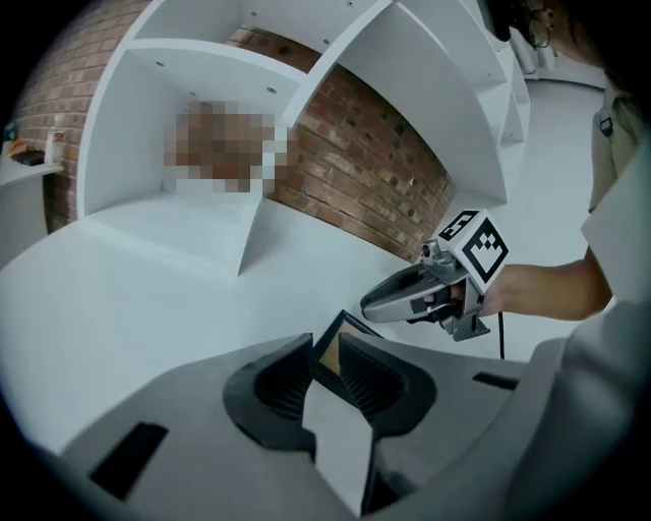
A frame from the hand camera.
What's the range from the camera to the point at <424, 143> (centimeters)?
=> Around 47.8 centimeters
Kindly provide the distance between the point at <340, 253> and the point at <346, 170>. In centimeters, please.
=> Around 27.6 centimeters
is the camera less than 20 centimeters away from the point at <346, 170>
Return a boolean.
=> False
